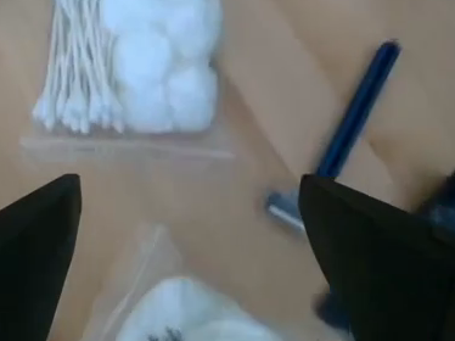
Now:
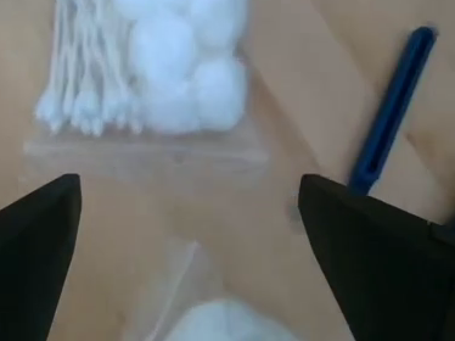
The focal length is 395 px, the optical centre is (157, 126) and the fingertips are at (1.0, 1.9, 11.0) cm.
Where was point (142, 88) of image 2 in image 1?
[124, 93]
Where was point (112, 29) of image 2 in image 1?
[100, 42]
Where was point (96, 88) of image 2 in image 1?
[84, 92]
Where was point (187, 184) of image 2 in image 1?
[163, 176]
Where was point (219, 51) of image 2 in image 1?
[192, 62]
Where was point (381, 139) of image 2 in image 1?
[343, 141]
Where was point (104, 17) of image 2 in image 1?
[93, 32]
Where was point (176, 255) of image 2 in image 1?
[146, 237]
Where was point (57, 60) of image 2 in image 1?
[53, 67]
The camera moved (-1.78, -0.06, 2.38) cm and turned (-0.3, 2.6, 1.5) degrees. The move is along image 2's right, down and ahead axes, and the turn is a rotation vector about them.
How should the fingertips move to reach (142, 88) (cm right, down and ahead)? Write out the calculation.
Same point in image 1: (124, 93)
Lens distortion: small
Corrected for the turn = (124, 93) rotated by (0.3, -2.6, -1.5) degrees = (105, 92)
Parallax in x = 105 - 142 = -37 px
Pixels from centre = 105 - 157 = -52 px
Depth = (focal length * move right - pixels from centre * move ahead) / parallax = (395 * (-1.78) - (-52) * 2.38) / (-37) = (-703.1 - (-123.76)) / (-37) = -579.34 / (-37) = 15.7 cm
Right of the camera = (x - centre x) * depth / focal length = (142 - 157) * 15.7 / 395 = -0.6 cm
Down from the camera = (y - centre y) * depth / focal length = (88 - 126) * 15.7 / 395 = -1.5 cm
From the fingertips = (right, down, depth) - fingertips = (-0.6, -1.5, 15.7) - (1.0, 1.9, 11.0) = (-1.6, -3.4, 4.7) cm
Between the fingers? no
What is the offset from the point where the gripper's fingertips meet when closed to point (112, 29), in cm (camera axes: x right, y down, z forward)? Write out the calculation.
Same point in image 1: (100, 42)
Lens distortion: small
Corrected for the turn = (100, 42) rotated by (0.3, -2.6, -1.5) degrees = (79, 41)
Parallax in x = 79 - 112 = -33 px
Pixels from centre = 79 - 157 = -78 px
Depth = (focal length * move right - pixels from centre * move ahead) / parallax = (395 * (-1.78) - (-78) * 2.38) / (-33) = (-703.1 - (-185.64)) / (-33) = -517.46 / (-33) = 15.7 cm
Right of the camera = (x - centre x) * depth / focal length = (112 - 157) * 15.7 / 395 = -1.8 cm
Down from the camera = (y - centre y) * depth / focal length = (29 - 126) * 15.7 / 395 = -3.9 cm
From the fingertips = (right, down, depth) - fingertips = (-1.8, -3.9, 15.7) - (1.0, 1.9, 11.0) = (-2.8, -5.8, 4.7) cm
Between the fingers? no
